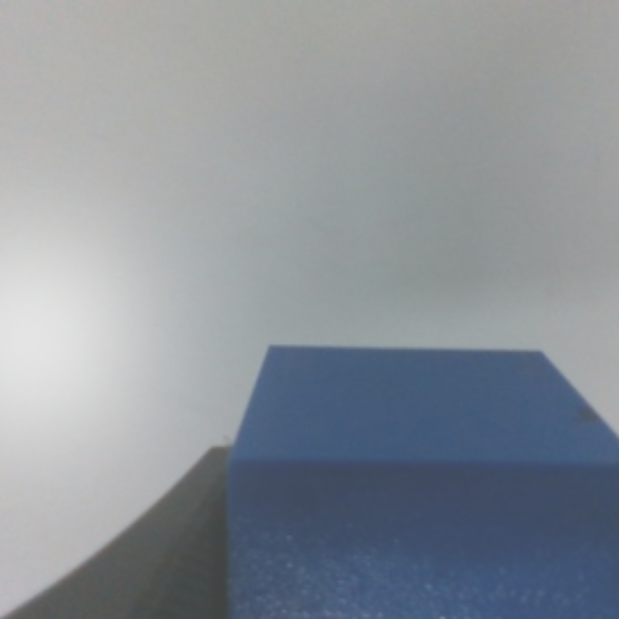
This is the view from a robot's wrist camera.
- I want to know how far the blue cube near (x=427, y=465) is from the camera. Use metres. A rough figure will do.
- 0.11 meters
